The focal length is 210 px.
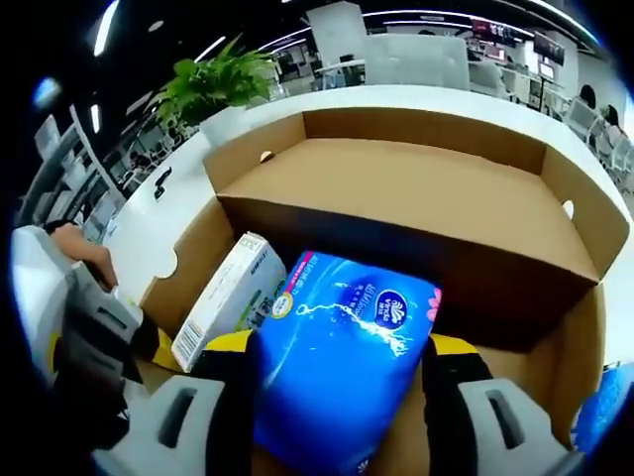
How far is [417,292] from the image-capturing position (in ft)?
0.33

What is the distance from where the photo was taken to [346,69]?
250.3 cm

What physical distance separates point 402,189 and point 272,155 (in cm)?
15.2

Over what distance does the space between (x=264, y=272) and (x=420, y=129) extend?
0.20 metres

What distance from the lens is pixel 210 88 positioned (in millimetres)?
343

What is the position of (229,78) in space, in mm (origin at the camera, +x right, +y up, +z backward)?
(-260, 416, -358)

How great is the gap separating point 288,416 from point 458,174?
7.48 inches

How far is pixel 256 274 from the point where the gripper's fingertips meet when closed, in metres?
0.07

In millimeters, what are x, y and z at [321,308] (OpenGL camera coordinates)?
(-5, -35, -105)

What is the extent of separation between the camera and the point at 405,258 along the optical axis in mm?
107

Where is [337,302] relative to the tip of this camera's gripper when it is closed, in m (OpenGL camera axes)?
(-0.008, 0.024, 0.023)

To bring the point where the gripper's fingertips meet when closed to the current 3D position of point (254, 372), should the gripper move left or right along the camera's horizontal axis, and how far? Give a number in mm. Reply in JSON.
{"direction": "left", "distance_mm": 52}

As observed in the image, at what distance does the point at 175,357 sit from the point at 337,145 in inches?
9.63

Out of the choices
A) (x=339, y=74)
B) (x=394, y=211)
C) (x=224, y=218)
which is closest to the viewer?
(x=394, y=211)

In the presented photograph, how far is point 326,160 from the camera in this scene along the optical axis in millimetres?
174

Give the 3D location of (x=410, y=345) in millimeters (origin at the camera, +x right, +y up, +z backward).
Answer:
(39, -51, -89)

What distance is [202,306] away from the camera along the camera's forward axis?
123 millimetres

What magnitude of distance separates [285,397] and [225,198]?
15.1 cm

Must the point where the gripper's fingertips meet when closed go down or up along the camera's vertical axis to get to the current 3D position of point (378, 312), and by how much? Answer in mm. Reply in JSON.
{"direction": "up", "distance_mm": 21}

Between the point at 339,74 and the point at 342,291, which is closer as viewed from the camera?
the point at 342,291

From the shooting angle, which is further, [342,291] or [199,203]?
[199,203]

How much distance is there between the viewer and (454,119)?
154 millimetres

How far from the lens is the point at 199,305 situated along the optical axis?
0.12 m

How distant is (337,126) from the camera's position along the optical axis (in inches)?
8.67

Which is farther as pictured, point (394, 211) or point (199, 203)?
point (199, 203)

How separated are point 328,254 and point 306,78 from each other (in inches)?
209.97

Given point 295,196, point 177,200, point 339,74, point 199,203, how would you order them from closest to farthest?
point 295,196 < point 199,203 < point 177,200 < point 339,74
